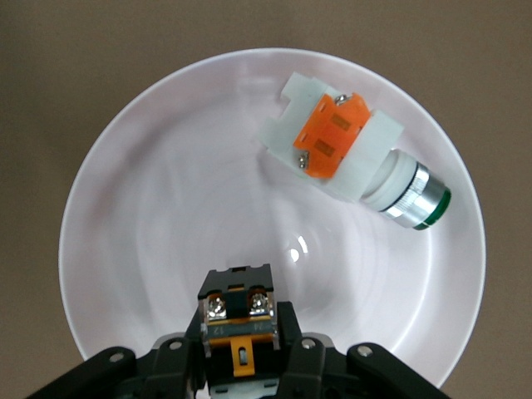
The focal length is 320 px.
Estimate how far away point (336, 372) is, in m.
0.107
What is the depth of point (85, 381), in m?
0.096
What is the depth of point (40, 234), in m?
0.152
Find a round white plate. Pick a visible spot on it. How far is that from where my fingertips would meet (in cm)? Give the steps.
Where the fingertips would meet: pixel (246, 317), depth ≈ 16.4 cm
Round white plate: pixel (179, 195), depth ≈ 15.0 cm
Ahead = object depth − fingertip depth = 15.0 − 16.4 = -1.4 cm
Right of the fingertips ≈ -3.0 cm
Down from the fingertips ≈ -6.2 cm
Straight-line distance = √(ahead² + right² + down²) = √((-1.4)² + (-3.0)² + (-6.2)²) = 7.0 cm
